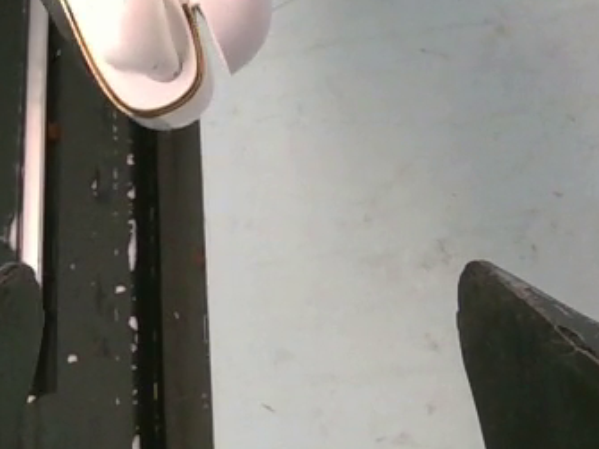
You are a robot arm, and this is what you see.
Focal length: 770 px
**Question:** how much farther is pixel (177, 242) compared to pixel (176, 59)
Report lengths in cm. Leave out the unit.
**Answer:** 22.1

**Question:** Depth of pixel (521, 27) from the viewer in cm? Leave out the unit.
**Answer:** 36.1

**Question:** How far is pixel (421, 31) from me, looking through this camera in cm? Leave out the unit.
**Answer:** 36.9

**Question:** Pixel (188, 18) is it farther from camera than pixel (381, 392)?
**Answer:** No.

